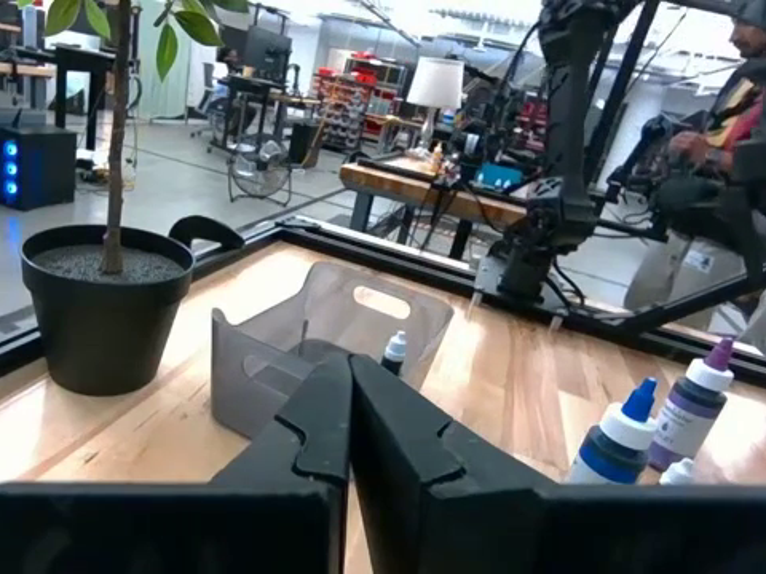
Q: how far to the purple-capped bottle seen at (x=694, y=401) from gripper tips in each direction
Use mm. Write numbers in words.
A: Two hundred ninety-six millimetres to the right, one hundred sixty-four millimetres down, two hundred fifty-seven millimetres forward.
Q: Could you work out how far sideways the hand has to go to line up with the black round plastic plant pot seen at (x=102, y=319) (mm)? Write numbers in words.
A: One hundred forty-seven millimetres to the left.
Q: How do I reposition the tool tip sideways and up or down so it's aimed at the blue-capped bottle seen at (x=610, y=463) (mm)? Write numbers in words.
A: One hundred seventy millimetres to the right, one hundred forty-four millimetres down.
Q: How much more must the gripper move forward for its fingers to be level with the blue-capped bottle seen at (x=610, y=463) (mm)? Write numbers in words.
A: One hundred fifty-seven millimetres.
